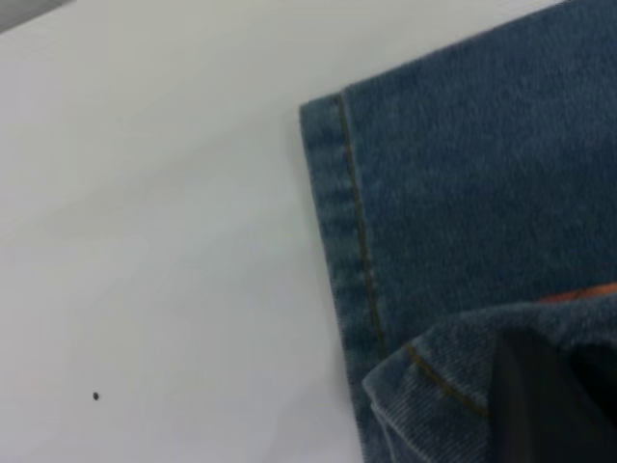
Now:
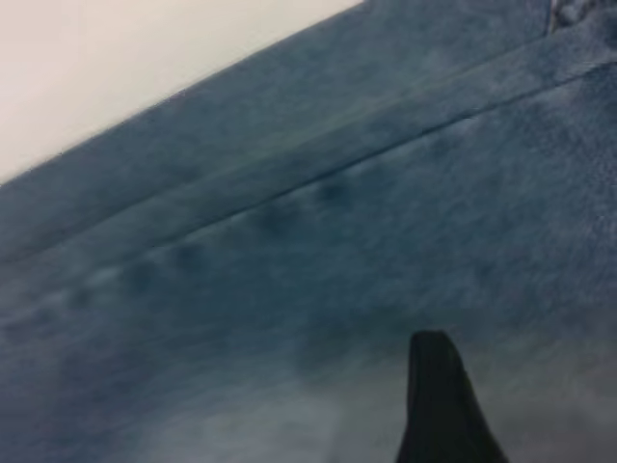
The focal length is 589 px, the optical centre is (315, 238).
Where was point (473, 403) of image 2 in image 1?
on the gripper
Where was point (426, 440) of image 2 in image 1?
on the gripper
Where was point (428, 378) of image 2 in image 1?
on the gripper
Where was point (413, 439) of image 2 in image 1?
on the gripper
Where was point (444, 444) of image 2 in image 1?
on the gripper
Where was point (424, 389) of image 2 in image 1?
on the gripper
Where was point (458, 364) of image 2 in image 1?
on the gripper
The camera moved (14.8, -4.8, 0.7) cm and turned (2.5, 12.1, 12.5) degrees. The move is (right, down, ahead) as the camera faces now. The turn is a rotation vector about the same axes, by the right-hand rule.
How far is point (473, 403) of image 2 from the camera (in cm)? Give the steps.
Match in image 1: it moves with the camera, so can't triangulate
Depth by eye ~ 9.7 cm
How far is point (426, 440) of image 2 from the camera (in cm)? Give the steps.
Match in image 1: it moves with the camera, so can't triangulate
Depth by eye ~ 8.6 cm
